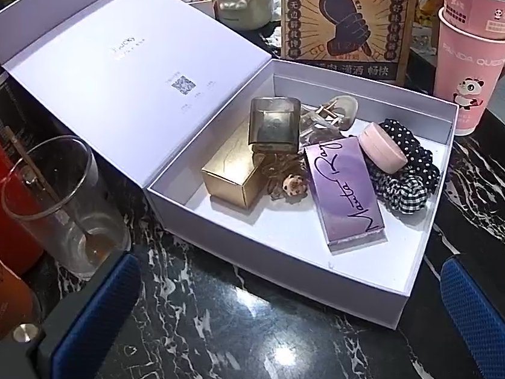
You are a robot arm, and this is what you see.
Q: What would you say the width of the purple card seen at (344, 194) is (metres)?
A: 0.052m.
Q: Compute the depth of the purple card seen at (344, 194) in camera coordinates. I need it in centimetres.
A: 31.1cm.
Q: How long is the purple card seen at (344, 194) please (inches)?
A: 3.5in.
